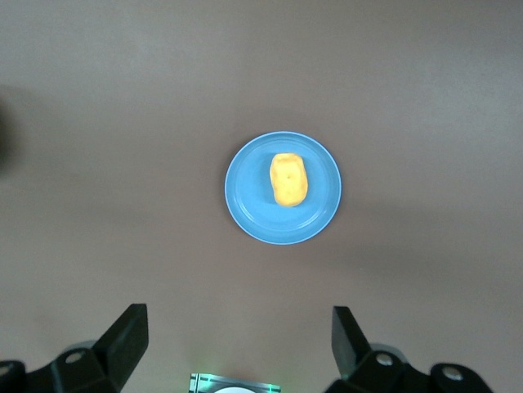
Operator: What's the minimum gripper opening that fits around the potato seen at (289, 183)? Roughly is fine.
Robot: 6 cm
Operator: What is the longest dimension of the potato seen at (289, 183)? Roughly is fine.
Robot: 9 cm
Operator: Give your best guess for how wide the blue plate seen at (274, 224) is. Roughly is fine.
Robot: 20 cm
